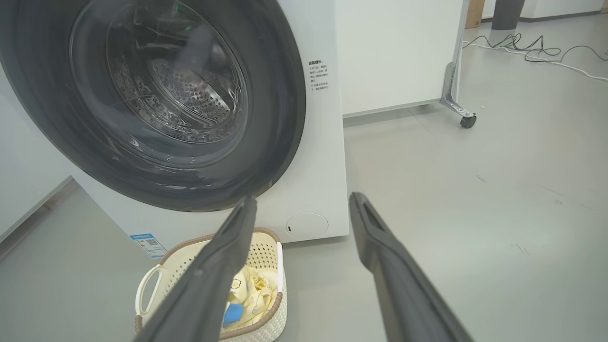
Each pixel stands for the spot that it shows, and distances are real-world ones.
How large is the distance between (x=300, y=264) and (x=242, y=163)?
12.71 inches

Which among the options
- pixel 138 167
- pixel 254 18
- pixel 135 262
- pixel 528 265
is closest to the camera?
pixel 254 18

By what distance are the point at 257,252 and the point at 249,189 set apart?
18.6 centimetres

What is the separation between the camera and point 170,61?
389 millimetres

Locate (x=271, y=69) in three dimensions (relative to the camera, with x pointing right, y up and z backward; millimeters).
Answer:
(-46, 147, -344)

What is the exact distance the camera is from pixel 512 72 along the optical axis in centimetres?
134.8

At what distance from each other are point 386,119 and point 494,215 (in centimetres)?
64.6

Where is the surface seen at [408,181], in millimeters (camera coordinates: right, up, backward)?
(349, -37, -787)

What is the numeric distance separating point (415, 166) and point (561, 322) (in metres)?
0.527

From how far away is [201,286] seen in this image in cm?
6.6

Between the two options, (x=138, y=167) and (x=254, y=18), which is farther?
(x=138, y=167)

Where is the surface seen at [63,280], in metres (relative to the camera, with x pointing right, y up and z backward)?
(-0.740, -0.338, -0.692)

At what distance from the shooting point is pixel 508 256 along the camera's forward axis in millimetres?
532

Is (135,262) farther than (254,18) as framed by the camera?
Yes

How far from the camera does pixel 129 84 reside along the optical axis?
0.405 m

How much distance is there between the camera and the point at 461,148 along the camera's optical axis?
873mm

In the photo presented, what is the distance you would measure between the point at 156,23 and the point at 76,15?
0.350 feet

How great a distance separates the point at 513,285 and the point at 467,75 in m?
1.356

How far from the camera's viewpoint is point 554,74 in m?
1.237

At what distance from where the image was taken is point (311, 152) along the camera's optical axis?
45.9cm

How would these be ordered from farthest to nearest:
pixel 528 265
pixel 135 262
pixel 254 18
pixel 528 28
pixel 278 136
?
pixel 528 28
pixel 135 262
pixel 528 265
pixel 278 136
pixel 254 18

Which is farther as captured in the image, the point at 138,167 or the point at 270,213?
the point at 270,213

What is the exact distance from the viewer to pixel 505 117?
3.233 ft
